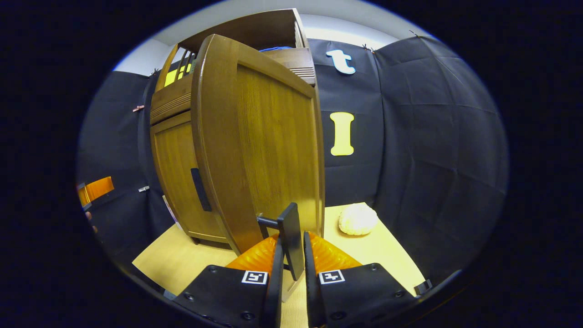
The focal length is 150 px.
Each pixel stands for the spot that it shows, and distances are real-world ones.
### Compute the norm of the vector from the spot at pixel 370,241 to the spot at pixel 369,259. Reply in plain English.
Straight line: 4.1 inches.

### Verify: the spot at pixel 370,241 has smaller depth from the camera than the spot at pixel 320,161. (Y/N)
N.

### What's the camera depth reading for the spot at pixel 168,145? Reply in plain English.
That's 12.3 inches.

